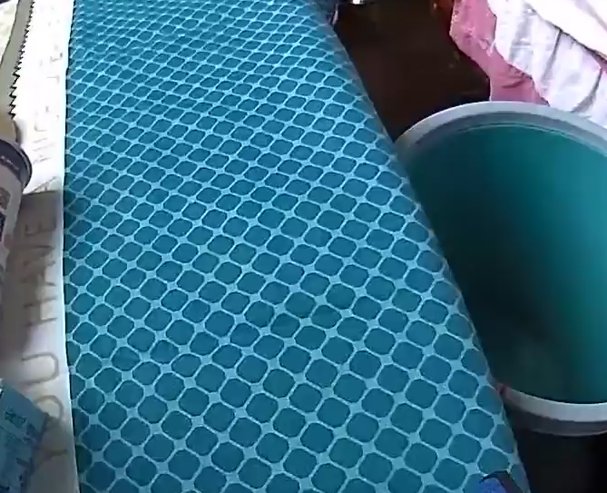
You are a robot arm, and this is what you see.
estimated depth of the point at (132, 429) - 20.3 centimeters
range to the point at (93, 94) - 34.5 centimeters
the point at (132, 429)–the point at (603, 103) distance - 52.0 centimeters
